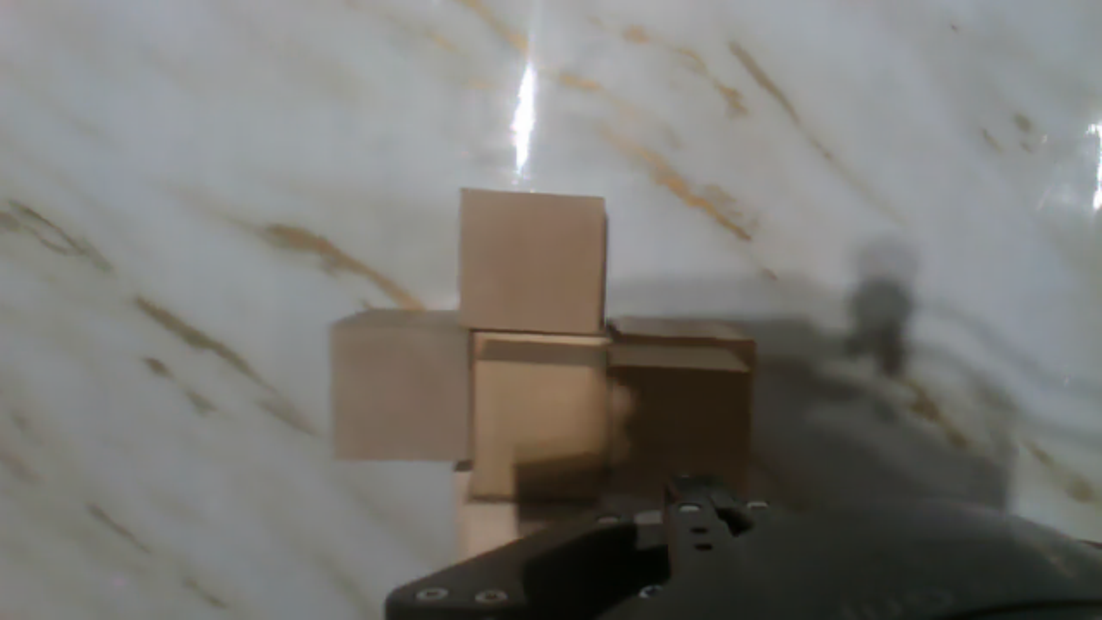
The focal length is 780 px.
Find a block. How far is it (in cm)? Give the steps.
Position in the image: (534, 235)
Edges: (461, 259), (605, 265)
Apparent span = √((605 - 461)² + (265 - 259)²) = 144 px
Physical span ≈ 5.9 cm
Depth = focal length × physical span / apparent span = 780 × 5.9 / 144 = 32.0 cm
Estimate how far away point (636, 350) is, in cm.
30.7
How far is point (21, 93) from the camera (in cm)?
36.6
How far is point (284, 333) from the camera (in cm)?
38.3
